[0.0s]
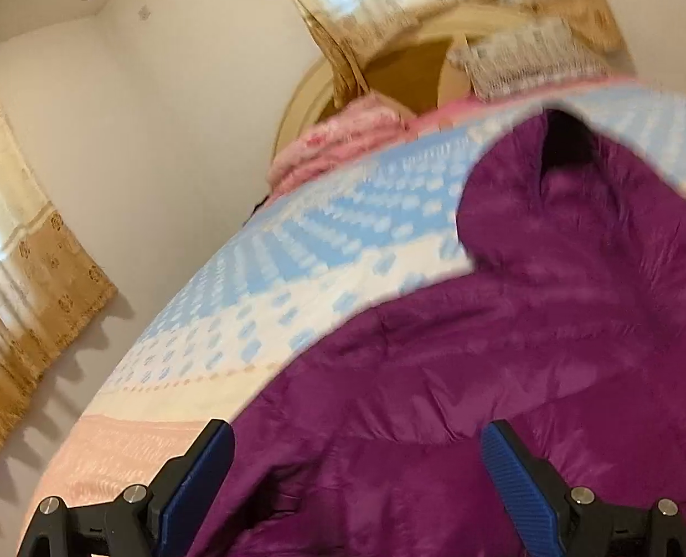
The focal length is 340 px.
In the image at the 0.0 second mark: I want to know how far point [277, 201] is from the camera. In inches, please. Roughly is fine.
48 inches

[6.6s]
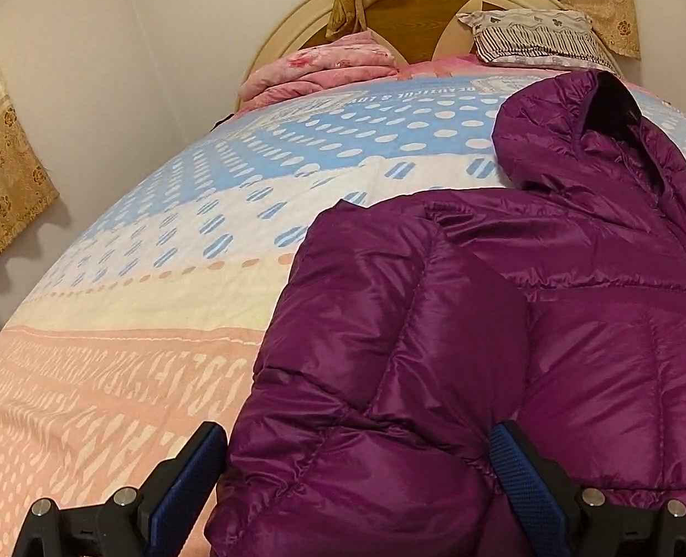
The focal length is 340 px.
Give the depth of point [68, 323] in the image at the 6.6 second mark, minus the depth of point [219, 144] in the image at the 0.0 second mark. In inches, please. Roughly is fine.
-62 inches

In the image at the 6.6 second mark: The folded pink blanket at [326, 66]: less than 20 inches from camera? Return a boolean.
false

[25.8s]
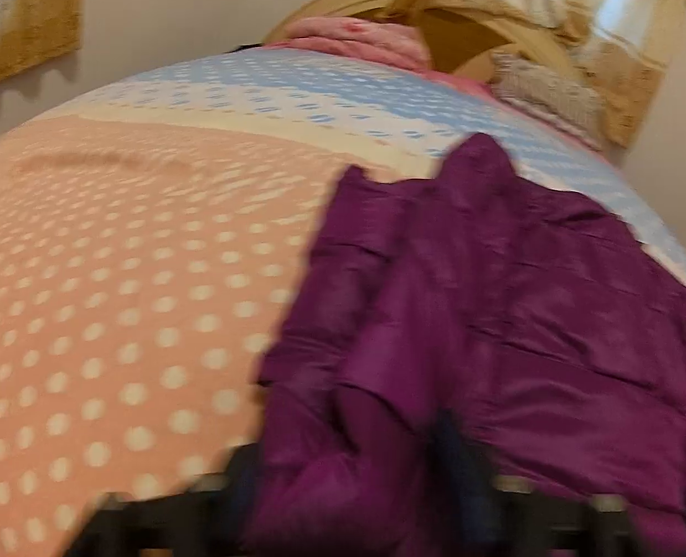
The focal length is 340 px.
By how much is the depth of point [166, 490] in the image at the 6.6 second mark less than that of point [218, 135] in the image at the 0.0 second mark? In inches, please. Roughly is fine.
69 inches

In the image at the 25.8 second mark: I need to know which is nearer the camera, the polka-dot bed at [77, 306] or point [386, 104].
the polka-dot bed at [77, 306]

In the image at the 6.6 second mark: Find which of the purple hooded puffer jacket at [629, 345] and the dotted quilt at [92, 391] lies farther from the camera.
the dotted quilt

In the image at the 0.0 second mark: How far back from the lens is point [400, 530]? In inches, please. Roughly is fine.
4 inches

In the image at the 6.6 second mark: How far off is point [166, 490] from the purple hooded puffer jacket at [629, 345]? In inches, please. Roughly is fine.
6 inches

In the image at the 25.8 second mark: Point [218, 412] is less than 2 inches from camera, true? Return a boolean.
false

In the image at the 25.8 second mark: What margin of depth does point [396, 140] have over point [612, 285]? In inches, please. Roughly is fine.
9 inches

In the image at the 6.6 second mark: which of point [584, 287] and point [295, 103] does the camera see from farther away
point [295, 103]

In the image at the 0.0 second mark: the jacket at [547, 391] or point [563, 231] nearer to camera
the jacket at [547, 391]

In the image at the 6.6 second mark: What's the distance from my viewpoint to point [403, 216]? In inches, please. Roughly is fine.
6 inches

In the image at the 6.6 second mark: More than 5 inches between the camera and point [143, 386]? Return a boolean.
true

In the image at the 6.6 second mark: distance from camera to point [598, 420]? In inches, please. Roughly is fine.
3 inches

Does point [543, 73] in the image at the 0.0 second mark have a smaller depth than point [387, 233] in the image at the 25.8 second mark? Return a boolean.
false

